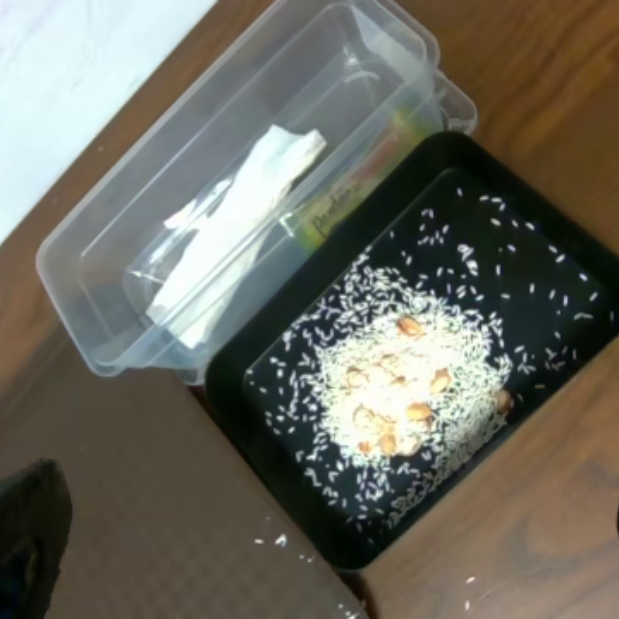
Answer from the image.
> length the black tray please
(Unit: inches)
~11.4 inches
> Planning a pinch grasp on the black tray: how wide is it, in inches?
~7.5 inches
